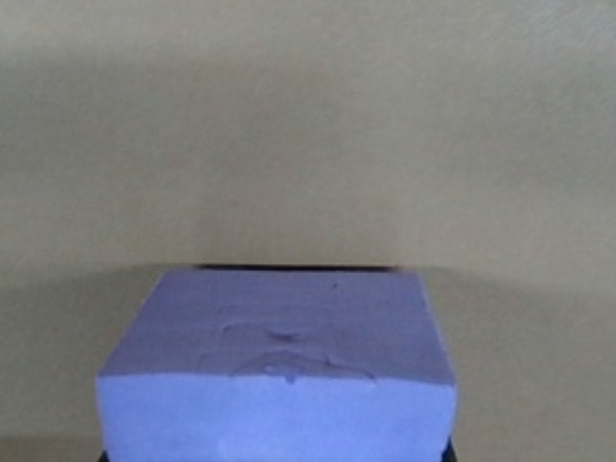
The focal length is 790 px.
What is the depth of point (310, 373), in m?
0.13
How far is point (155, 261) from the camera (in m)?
0.19
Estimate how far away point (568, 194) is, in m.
0.19
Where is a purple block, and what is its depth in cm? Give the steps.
Pixel: (242, 375)
Endpoints: (100, 375), (452, 375)
Apparent size = 452 - 100 = 352 px
Physical size ≈ 5.7 cm
Distance from the camera = focal length × physical size / apparent size = 790 × 5.7 / 352 = 12.8 cm
